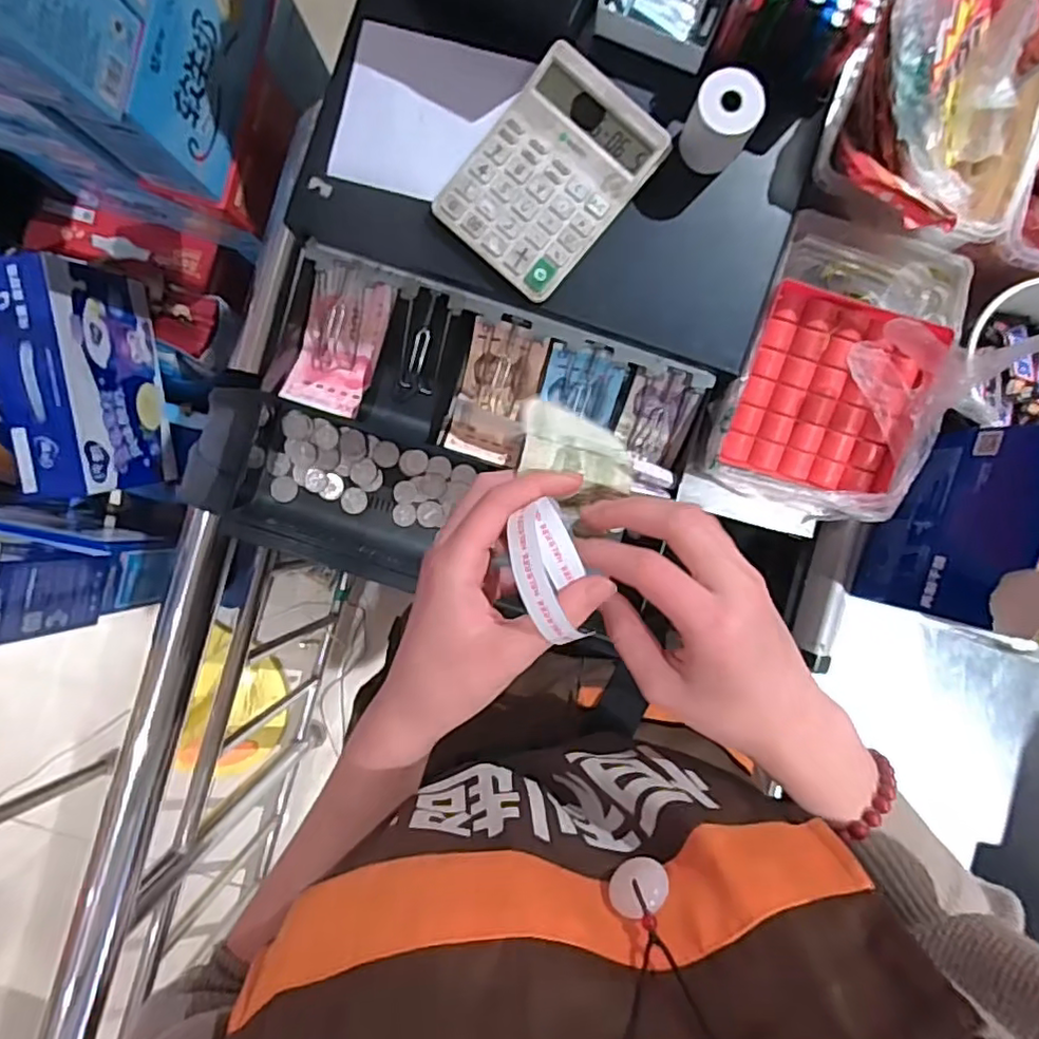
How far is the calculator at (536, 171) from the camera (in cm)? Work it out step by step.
Edges: (621, 89), (480, 257)
Real size ≈ 17.3 cm
Size in pixels = √((621 − 480)² + (257 − 89)²) = 219 px
Focal length ≈ 640 px
Distance = focal length × real size ÷ size in pixels = 640 × 17.3 ÷ 219 = 50.6 cm
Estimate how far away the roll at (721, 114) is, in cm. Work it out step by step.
Edges: (747, 69), (695, 173)
Real size ≈ 8.9 cm
Size in pixels = √((747 − 695)² + (173 − 69)²) = 116 px
Distance = focal length × real size ÷ size in pixels = 640 × 8.9 ÷ 116 = 49.1 cm
